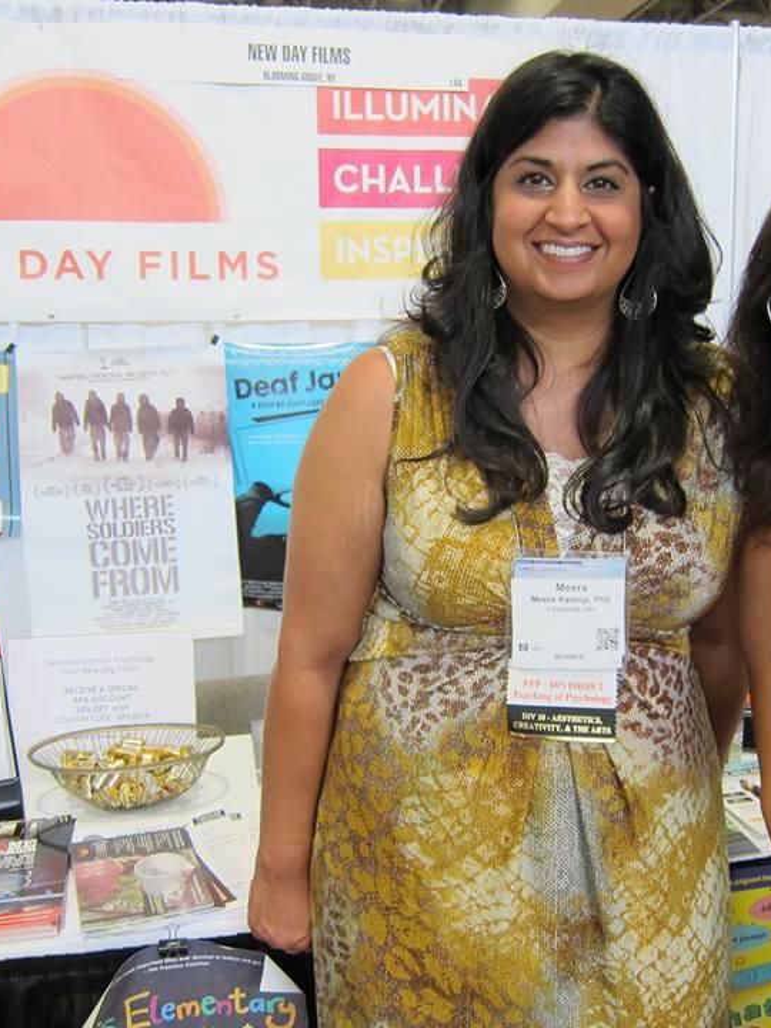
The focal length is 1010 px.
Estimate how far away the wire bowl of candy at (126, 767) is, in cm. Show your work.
Edges: (26, 757), (222, 746)
Actual size ≈ 37.5 cm
Apparent size = √((222 - 26)² + (757 - 746)²) = 196 px
Distance = focal length · actual size / apparent size = 1010 · 37.5 / 196 = 193.2 cm
